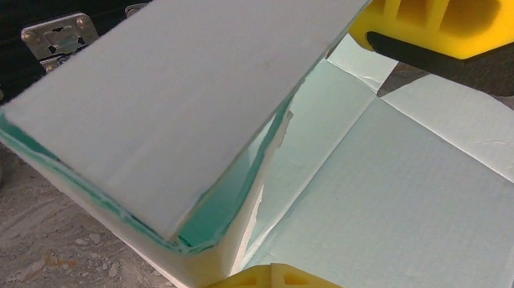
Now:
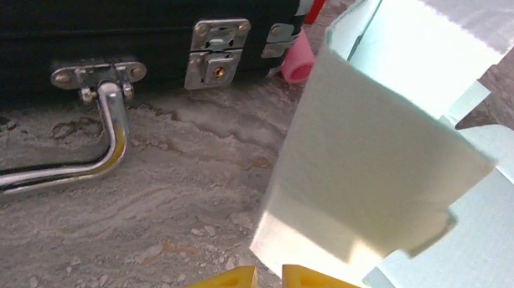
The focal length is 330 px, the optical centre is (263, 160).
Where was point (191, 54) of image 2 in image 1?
[42, 63]
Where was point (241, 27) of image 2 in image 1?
[79, 22]
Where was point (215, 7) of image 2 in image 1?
[33, 10]
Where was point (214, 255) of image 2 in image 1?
[97, 263]
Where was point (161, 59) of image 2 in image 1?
[11, 74]
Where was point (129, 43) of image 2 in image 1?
out of view
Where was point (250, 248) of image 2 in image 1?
[136, 251]
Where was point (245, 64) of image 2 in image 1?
hidden
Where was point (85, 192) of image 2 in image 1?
out of view
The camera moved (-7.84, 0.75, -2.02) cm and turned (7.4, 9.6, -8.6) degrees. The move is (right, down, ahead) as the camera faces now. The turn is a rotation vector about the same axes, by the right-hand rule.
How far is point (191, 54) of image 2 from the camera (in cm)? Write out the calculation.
Same point in image 1: (42, 63)
Lens distortion: small
Without the rotation = (42, 63) rotated by (-7.4, -9.6, 8.6) degrees = (-21, 59)
Disparity in x = -21 - 191 = -212 px
Pixels from centre = -21 - 263 = -284 px
Depth = (focal length * move right - pixels from centre * move ahead) / disparity = (330 * (-7.84) - (-284) * (-2.02)) / (-212) = (-2587.2 - 573.68) / (-212) = -3160.88 / (-212) = 14.9 cm
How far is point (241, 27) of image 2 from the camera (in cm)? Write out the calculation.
Same point in image 1: (79, 22)
Lens distortion: small
Without the rotation = (79, 22) rotated by (-7.4, -9.6, 8.6) degrees = (33, 27)
Disparity in x = 33 - 241 = -208 px
Pixels from centre = 33 - 263 = -230 px
Depth = (focal length * move right - pixels from centre * move ahead) / disparity = (330 * (-7.84) - (-230) * (-2.02)) / (-208) = (-2587.2 - 464.6) / (-208) = -3051.8 / (-208) = 14.7 cm
